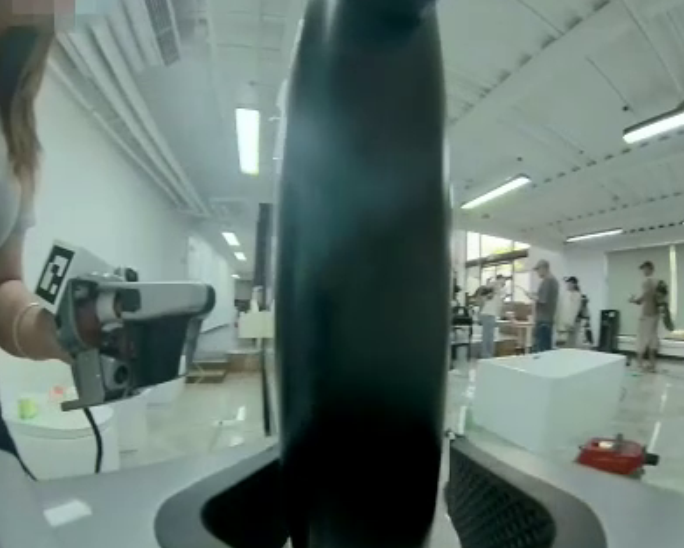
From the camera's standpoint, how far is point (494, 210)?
161.23 inches

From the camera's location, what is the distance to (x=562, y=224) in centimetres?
409.0

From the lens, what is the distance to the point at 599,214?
133.68 inches

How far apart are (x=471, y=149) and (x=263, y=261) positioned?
4.106m

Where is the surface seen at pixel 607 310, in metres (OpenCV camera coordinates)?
(5.686, 0.601, 3.981)

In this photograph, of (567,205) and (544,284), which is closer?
(544,284)

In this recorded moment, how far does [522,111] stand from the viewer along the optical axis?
188.7 centimetres

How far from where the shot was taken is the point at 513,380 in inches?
59.59

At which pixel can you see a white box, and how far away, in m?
(551, 394), 1.190 m

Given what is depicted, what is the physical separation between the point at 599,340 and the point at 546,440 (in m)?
5.030

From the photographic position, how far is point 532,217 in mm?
4121

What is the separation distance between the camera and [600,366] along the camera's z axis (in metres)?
1.339

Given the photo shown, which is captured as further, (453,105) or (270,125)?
(270,125)

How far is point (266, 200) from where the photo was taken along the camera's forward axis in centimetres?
393.0

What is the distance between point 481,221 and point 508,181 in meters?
2.017

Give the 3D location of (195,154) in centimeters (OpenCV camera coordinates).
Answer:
(-175.9, -143.7, 295.4)

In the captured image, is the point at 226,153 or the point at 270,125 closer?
the point at 270,125

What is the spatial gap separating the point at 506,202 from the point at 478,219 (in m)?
0.822
